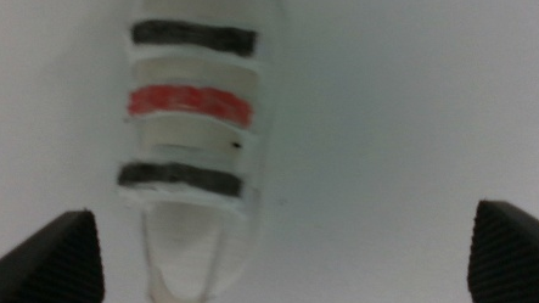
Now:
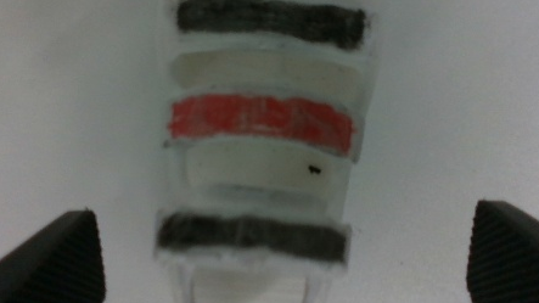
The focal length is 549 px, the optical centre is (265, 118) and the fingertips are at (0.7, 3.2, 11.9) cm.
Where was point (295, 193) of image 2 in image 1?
[208, 151]
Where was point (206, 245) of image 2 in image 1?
[147, 182]
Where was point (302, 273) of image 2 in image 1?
[212, 203]
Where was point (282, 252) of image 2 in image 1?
[196, 186]
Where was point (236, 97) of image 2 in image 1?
[168, 87]
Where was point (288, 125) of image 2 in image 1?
[202, 105]
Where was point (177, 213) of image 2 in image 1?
[130, 163]
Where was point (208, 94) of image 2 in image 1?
[151, 85]
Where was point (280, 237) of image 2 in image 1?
[195, 177]
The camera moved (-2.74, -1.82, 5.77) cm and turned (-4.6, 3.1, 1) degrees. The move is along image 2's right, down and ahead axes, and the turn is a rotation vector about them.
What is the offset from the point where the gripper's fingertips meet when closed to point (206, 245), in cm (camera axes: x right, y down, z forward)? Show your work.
Match in image 1: (147, 182)
Lens distortion: small
Without the rotation = (147, 182) rotated by (4.6, -3.1, -1) degrees = (117, 141)
Disparity in y = 141 - 245 = -104 px
Pixels from centre = 141 - 118 = 23 px
Depth = (focal length · move down - pixels from centre · move ahead) / disparity = (549 · (-1.82) - 23 · 5.77) / (-104) = (-999.18 - 132.71) / (-104) = -1131.89 / (-104) = 10.9 cm
Right of the camera = (x - centre x) · depth / focal length = (206 - 265) · 10.9 / 549 = -1.2 cm
Down from the camera = (y - centre y) · depth / focal length = (245 - 118) · 10.9 / 549 = 2.5 cm
From the fingertips = (right, down, depth) - fingertips = (-1.2, 2.5, 10.9) - (0.7, 3.2, 11.9) = (-1.9, -0.7, -1.0) cm
Is that point where the fingertips would close? yes
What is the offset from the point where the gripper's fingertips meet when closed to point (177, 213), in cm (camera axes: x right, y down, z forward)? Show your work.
Match in image 1: (130, 163)
Lens distortion: small
Without the rotation = (130, 163) rotated by (4.6, -3.1, -1) degrees = (99, 122)
Disparity in y = 122 - 213 = -91 px
Pixels from centre = 122 - 118 = 4 px
Depth = (focal length · move down - pixels from centre · move ahead) / disparity = (549 · (-1.82) - 4 · 5.77) / (-91) = (-999.18 - 23.08) / (-91) = -1022.26 / (-91) = 11.2 cm
Right of the camera = (x - centre x) · depth / focal length = (177 - 265) · 11.2 / 549 = -1.8 cm
Down from the camera = (y - centre y) · depth / focal length = (213 - 118) · 11.2 / 549 = 1.9 cm
From the fingertips = (right, down, depth) - fingertips = (-1.8, 1.9, 11.2) - (0.7, 3.2, 11.9) = (-2.5, -1.3, -0.7) cm
Is that point where the fingertips would close? maybe
